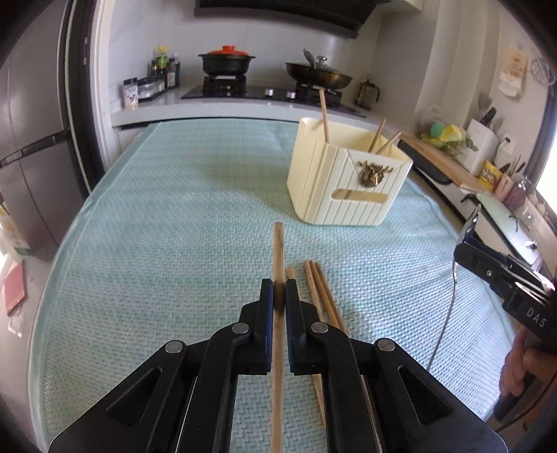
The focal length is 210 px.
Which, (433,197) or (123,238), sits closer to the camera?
(123,238)

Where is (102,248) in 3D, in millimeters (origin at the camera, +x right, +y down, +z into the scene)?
(-233, 24, 217)

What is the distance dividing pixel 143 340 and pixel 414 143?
2.710ft

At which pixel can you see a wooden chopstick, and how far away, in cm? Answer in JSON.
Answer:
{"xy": [278, 244], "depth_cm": 14.7}

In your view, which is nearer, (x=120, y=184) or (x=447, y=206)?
(x=120, y=184)

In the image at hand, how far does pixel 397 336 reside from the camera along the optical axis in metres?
0.198

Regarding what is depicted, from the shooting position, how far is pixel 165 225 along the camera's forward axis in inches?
10.50

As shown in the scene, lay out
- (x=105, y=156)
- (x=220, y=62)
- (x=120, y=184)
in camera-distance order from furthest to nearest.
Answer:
(x=220, y=62)
(x=105, y=156)
(x=120, y=184)

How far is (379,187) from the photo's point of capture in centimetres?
27.2

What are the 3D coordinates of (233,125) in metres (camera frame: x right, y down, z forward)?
(-0.127, -0.309, 0.571)

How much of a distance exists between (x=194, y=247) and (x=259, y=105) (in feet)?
1.794

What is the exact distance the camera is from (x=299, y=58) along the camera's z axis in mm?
911

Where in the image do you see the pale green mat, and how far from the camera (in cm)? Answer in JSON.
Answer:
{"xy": [173, 208], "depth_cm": 29.1}

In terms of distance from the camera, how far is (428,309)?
0.738 feet

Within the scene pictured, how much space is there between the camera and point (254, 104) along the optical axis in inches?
23.73

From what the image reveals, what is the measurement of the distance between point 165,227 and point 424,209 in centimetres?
51.6

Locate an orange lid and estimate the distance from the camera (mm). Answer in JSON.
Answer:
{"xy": [228, 50], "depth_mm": 632}

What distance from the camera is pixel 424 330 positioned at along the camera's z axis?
7.98 inches

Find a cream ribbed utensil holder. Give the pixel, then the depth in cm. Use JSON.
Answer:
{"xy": [348, 181], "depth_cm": 26.0}

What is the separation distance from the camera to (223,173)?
1.242ft

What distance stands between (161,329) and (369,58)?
1524 millimetres

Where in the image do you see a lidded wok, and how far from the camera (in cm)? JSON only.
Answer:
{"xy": [318, 75], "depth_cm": 69.1}
